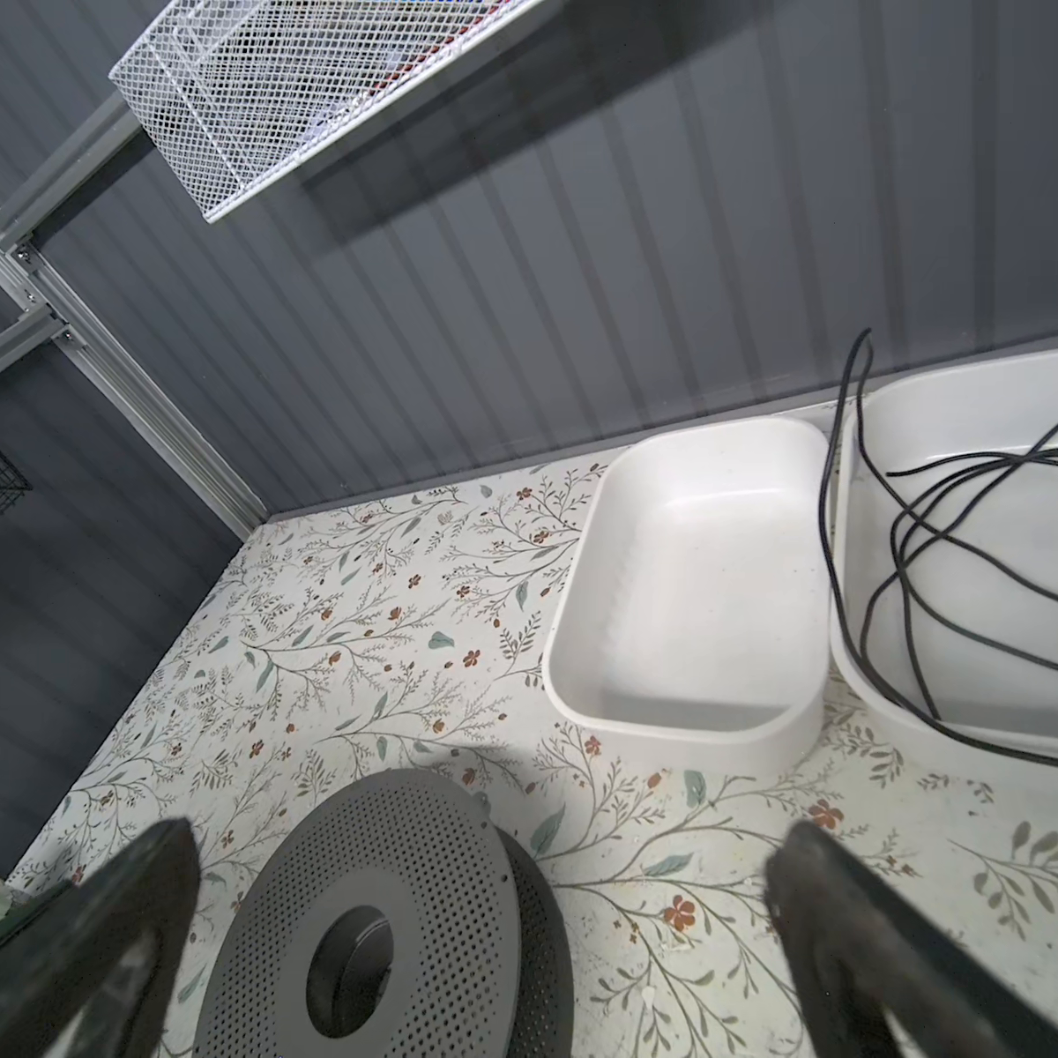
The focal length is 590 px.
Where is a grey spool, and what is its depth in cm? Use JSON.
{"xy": [325, 982], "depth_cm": 32.4}
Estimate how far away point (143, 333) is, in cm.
78.9
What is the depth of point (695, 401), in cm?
60.4
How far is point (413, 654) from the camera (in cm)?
55.1
